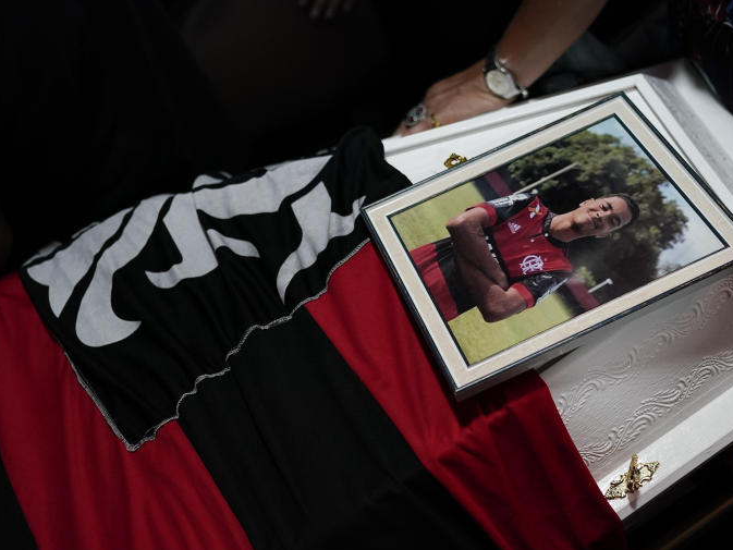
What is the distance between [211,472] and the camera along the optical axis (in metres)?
0.73

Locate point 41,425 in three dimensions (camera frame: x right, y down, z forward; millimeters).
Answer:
(-370, 171, 793)

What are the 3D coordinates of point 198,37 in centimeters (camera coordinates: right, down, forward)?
(-30, -42, 123)

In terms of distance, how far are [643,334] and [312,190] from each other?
411 mm

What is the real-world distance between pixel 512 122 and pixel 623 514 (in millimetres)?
512

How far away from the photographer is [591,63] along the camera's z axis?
3.49 feet

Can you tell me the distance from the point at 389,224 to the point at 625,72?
49cm

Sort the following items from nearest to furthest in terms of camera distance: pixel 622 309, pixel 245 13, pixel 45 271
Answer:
pixel 622 309
pixel 45 271
pixel 245 13

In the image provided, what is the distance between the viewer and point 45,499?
2.46 ft

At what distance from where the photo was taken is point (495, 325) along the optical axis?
720mm

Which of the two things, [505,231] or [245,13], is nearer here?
[505,231]

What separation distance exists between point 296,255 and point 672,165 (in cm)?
43

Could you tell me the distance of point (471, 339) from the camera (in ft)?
2.35

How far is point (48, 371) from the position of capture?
821mm

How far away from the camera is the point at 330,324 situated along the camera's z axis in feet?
2.55

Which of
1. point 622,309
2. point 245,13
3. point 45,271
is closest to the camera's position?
point 622,309

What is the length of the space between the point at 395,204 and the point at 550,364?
0.81ft

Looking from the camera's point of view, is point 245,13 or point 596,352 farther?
point 245,13

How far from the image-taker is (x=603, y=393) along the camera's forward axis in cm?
76

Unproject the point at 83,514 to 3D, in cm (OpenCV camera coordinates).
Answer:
(-30, 25, 73)

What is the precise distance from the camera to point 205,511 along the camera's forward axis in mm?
721

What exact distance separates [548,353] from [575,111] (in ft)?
1.04

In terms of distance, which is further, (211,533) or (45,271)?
(45,271)
